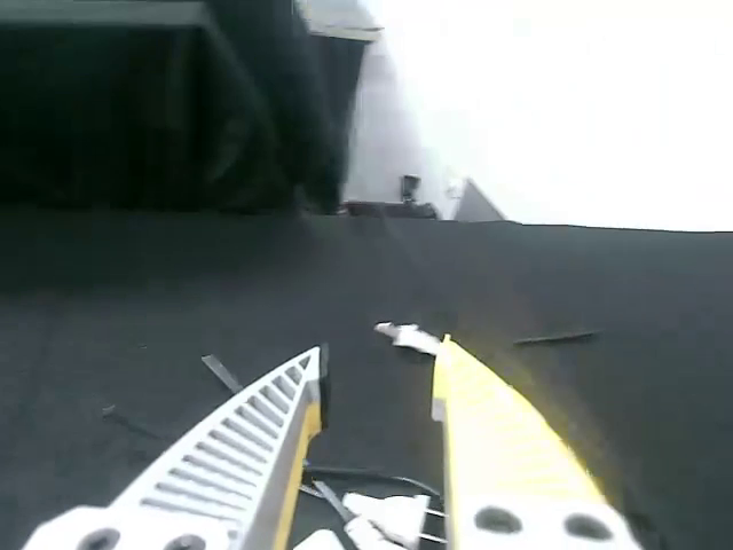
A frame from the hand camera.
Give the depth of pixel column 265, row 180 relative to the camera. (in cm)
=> About 49.9 cm.
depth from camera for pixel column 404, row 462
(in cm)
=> About 28.8 cm.
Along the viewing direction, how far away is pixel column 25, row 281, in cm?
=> About 35.5 cm.
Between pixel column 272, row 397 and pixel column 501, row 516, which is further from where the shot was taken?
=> Pixel column 272, row 397.
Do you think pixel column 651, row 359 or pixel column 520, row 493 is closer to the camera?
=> Pixel column 520, row 493.
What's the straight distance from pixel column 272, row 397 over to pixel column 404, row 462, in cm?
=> About 20.1 cm.
